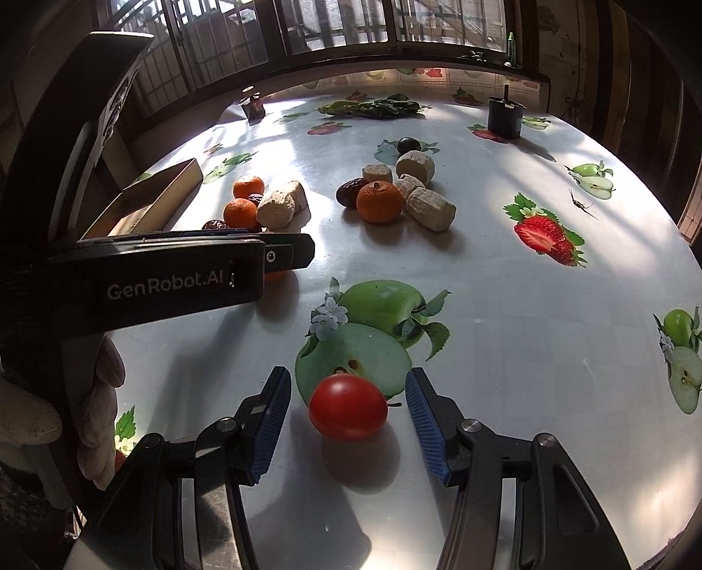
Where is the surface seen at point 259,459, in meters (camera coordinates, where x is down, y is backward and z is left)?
(0.049, -0.070, 0.027)

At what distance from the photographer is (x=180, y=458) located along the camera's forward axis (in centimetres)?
6.1

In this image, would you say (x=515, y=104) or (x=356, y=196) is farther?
(x=515, y=104)

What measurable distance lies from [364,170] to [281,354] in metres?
0.180

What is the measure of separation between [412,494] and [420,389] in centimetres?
5.0

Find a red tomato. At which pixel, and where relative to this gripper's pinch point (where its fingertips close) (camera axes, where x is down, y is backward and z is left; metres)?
(348, 407), offset (0.003, 0.032, 0.001)

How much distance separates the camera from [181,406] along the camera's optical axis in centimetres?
13.1

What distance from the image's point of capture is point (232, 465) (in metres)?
0.062

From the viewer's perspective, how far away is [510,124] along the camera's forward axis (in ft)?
0.938

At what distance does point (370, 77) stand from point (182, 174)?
0.536 meters

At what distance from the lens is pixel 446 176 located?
0.235 m

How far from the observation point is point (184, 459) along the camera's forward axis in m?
0.061

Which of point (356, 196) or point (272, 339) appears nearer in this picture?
point (272, 339)

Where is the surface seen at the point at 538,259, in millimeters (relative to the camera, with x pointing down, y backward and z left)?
(-31, -156, -137)

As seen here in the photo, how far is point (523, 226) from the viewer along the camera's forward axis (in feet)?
0.585

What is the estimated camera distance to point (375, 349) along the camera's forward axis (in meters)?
0.139

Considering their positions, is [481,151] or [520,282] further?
[481,151]

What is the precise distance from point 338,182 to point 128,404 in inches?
10.61
